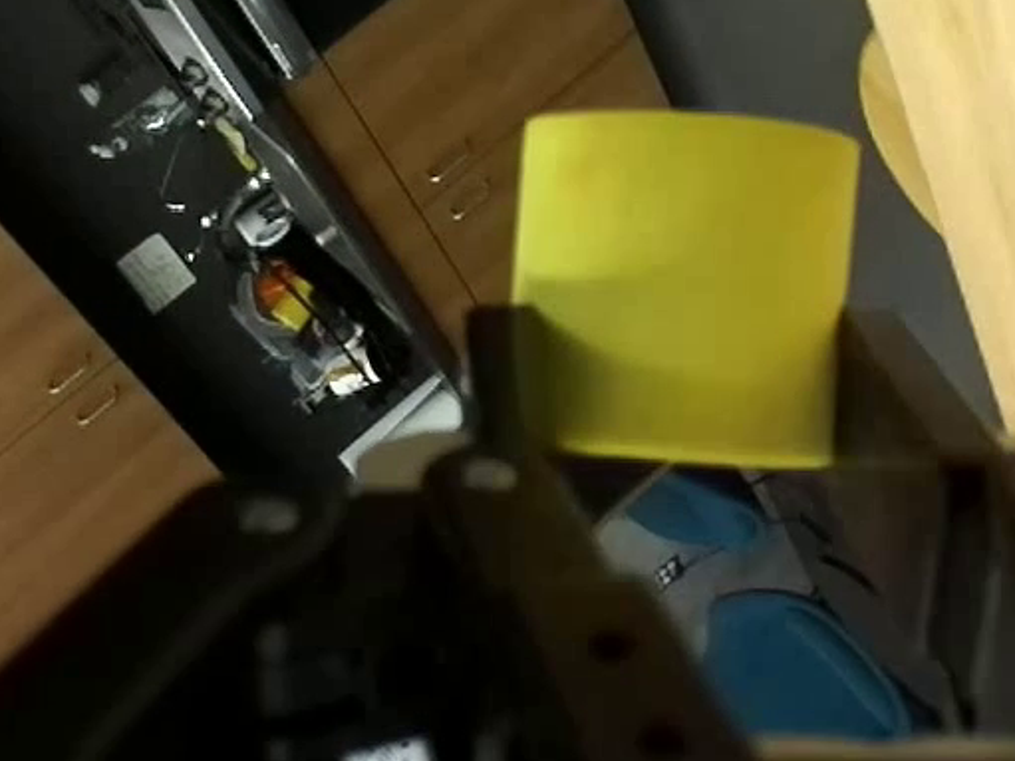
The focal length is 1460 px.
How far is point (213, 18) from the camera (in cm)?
245.1
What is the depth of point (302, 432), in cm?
317.1
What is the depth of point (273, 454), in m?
3.160
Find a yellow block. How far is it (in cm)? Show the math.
Pixel: (680, 205)
Edge pixels: (666, 459), (694, 114)
Span in the image = √((694 - 666)² + (459 - 114)²) = 346 px
Actual span ≈ 3.7 cm
Depth = focal length · actual span / span in the image = 1460 · 3.7 / 346 = 15.6 cm
